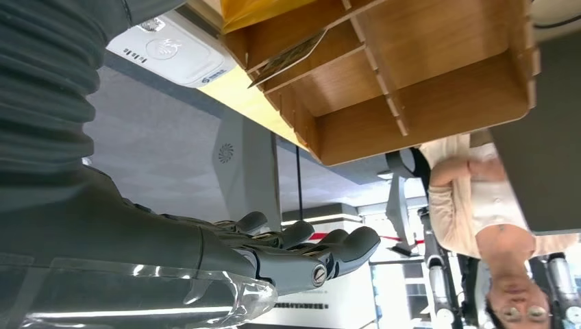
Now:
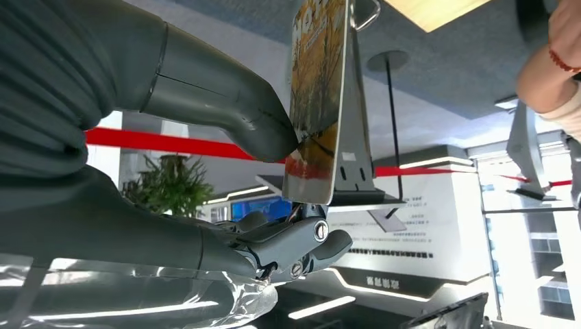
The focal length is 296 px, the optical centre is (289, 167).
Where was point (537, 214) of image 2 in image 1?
[410, 264]
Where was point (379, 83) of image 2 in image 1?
[289, 152]
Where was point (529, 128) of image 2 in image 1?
[400, 194]
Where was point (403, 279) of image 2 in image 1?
out of view
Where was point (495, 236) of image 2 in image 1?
[378, 283]
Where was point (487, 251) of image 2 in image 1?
[372, 296]
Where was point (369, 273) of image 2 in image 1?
[270, 327]
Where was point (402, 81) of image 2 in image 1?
[307, 151]
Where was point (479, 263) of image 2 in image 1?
[367, 311]
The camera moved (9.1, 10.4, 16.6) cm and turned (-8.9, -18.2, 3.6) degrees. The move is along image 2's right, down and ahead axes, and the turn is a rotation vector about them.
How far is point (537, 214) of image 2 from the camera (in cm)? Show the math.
Same point in image 1: (410, 264)
Lens distortion: small
With the camera's turn undone = (410, 264) rotated by (8.9, 18.2, -3.6) degrees = (539, 218)
Parallax in y = 218 - 214 = 4 px, too small to triangulate
Depth ≈ 495.5 cm
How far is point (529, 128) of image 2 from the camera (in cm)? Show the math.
Same point in image 1: (400, 194)
Lens distortion: small
With the camera's turn undone = (400, 194) rotated by (8.9, 18.2, -3.6) degrees = (527, 136)
Parallax in y = 136 - 128 = 8 px, too small to triangulate
Depth ≈ 296.6 cm
